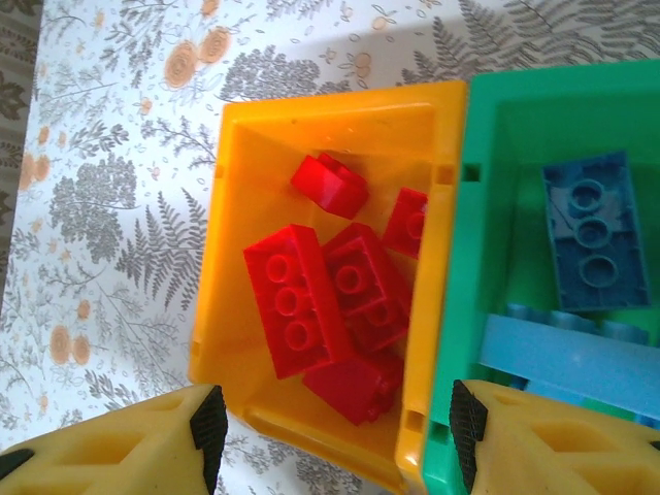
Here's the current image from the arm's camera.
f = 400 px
Question: Which is the more distant of the red lego at (307, 335) and the green container at (532, 119)?
Answer: the red lego

Question: What depth does the camera see the blue lego at (590, 196) at? Roughly is fine.
Answer: 7 inches

Question: Does the red lego at (307, 335) measure less than 0.6 inches from side to side? (Y/N)
Answer: N

Question: Please estimate how far the red lego at (307, 335) lies from the green container at (532, 119). Roughly is fine.
Answer: 5 inches

